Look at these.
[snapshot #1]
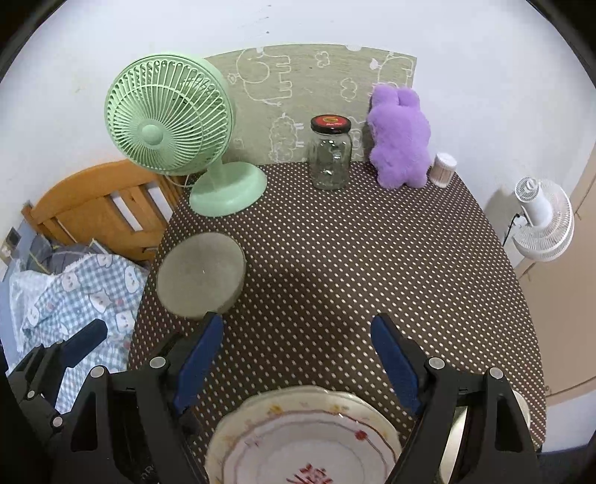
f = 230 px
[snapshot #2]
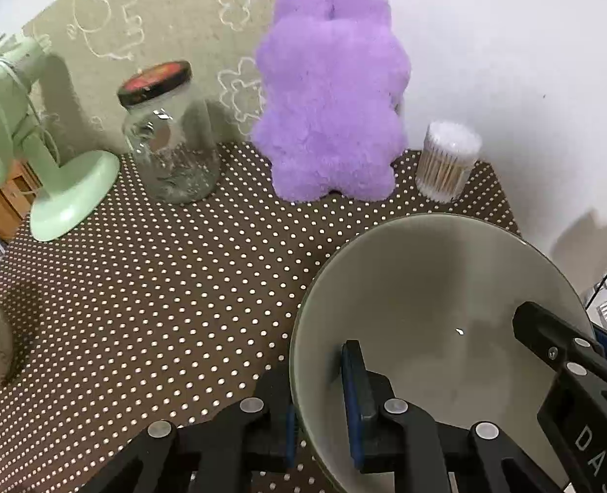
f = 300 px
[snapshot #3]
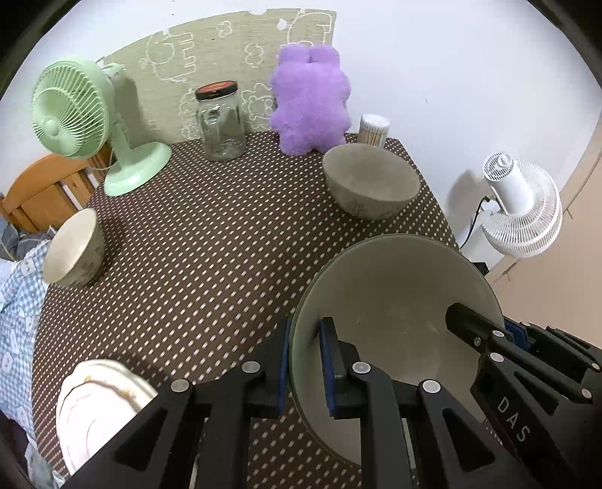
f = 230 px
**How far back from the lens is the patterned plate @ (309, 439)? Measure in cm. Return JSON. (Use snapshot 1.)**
{"result_cm": 18.1}

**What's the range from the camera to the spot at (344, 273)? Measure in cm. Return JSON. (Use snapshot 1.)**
{"result_cm": 33.2}

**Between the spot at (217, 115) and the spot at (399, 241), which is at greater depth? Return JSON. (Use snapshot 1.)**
{"result": "spot at (399, 241)"}

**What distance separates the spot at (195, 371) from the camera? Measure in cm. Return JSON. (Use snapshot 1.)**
{"result_cm": 7.7}

